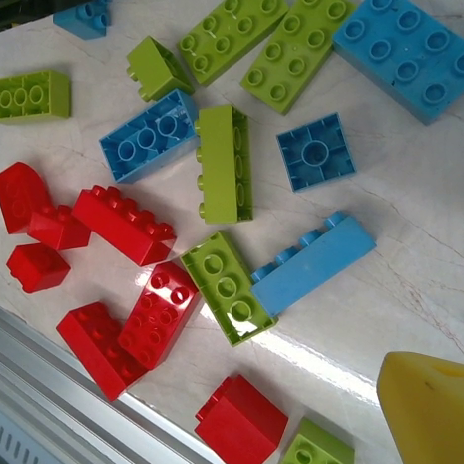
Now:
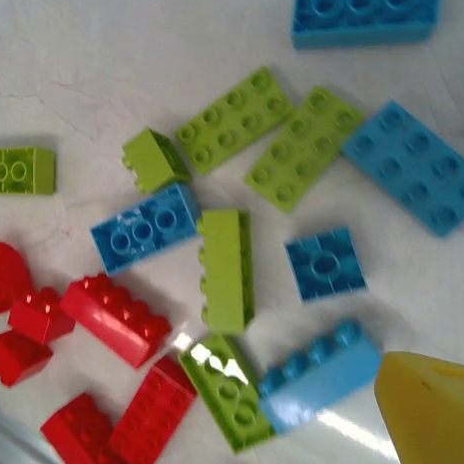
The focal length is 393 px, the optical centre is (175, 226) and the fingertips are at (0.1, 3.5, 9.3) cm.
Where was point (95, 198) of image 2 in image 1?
[106, 118]
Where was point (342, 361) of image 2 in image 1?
[330, 242]
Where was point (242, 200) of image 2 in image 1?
[240, 105]
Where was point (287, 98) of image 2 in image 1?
out of view
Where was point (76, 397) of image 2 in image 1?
[90, 304]
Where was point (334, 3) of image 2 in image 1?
out of view
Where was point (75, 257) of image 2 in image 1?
[89, 176]
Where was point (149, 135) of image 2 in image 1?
[151, 43]
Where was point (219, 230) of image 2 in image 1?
[213, 126]
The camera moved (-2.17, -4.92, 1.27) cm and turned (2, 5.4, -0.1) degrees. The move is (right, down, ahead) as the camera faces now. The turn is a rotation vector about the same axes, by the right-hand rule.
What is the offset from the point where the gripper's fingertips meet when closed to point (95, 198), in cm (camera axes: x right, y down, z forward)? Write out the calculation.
Match in image 1: (106, 118)
Lens distortion: small
Without the rotation = (106, 118) rotated by (-2, -5.4, 0.1) degrees = (68, 130)
Shift in y = 130 - 198 = -68 px
Pixels from centre = 130 - 226 = -96 px
Depth = (focal length · move down - pixels from centre · move ahead) / shift = (393 · (-4.92) - (-96) · 1.27) / (-68) = (-1933.56 - (-121.92)) / (-68) = -1811.64 / (-68) = 26.6 cm
Right of the camera = (x - centre x) · depth / focal length = (95 - 175) · 26.6 / 393 = -5.4 cm
Down from the camera = (y - centre y) · depth / focal length = (198 - 226) · 26.6 / 393 = -1.9 cm
From the fingertips = (right, down, depth) - fingertips = (-5.4, -1.9, 26.6) - (0.1, 3.5, 9.3) = (-5.5, -5.4, 17.3) cm
Between the fingers? no
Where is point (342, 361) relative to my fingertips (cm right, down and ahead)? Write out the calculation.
Match in image 1: (330, 242)
Lens distortion: small
Without the rotation = (330, 242) rotated by (-2, -5.4, 0.1) degrees = (289, 255)
Shift in y = 255 - 361 = -106 px
Pixels from centre = 255 - 226 = 29 px
Depth = (focal length · move down - pixels from centre · move ahead) / shift = (393 · (-4.92) - 29 · 1.27) / (-106) = (-1933.56 - 36.83) / (-106) = -1970.39 / (-106) = 18.6 cm
Right of the camera = (x - centre x) · depth / focal length = (342 - 175) · 18.6 / 393 = 7.9 cm
Down from the camera = (y - centre y) · depth / focal length = (361 - 226) · 18.6 / 393 = 6.4 cm
From the fingertips = (right, down, depth) - fingertips = (7.9, 6.4, 18.6) - (0.1, 3.5, 9.3) = (7.8, 2.9, 9.3) cm
Between the fingers? no
